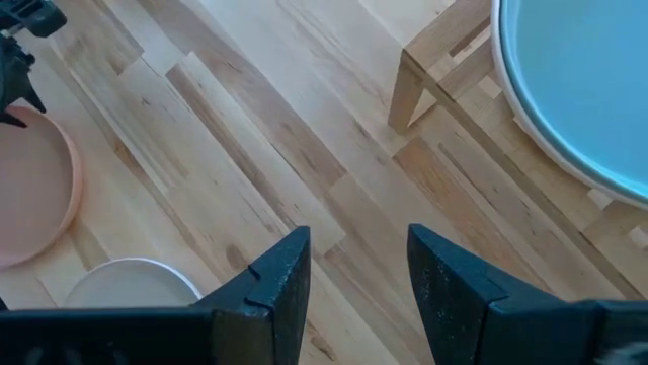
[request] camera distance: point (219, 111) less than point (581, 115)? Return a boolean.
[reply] False
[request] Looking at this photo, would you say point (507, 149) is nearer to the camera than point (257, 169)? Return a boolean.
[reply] True
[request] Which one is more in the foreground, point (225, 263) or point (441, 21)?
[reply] Point (441, 21).
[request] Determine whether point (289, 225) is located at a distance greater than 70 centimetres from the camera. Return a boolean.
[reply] False
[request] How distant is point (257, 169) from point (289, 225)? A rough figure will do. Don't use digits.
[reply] Seven centimetres.
